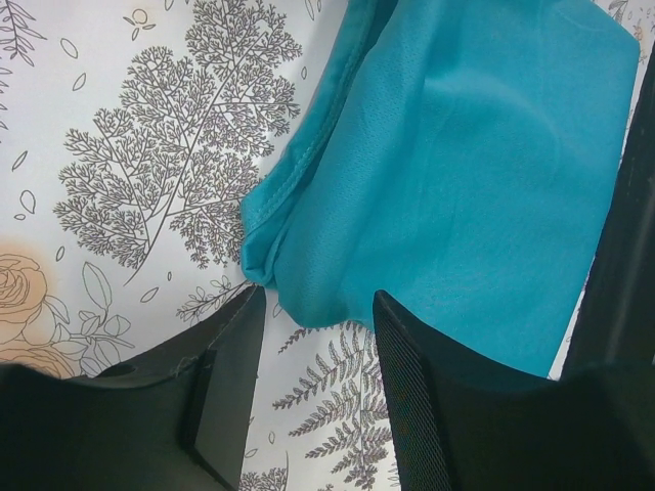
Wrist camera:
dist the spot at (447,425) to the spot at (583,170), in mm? 211
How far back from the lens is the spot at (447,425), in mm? 63
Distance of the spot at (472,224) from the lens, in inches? 7.9
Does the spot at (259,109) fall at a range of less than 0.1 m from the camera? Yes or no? no
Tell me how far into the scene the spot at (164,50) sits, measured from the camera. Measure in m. 0.163
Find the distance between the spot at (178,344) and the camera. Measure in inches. 3.6
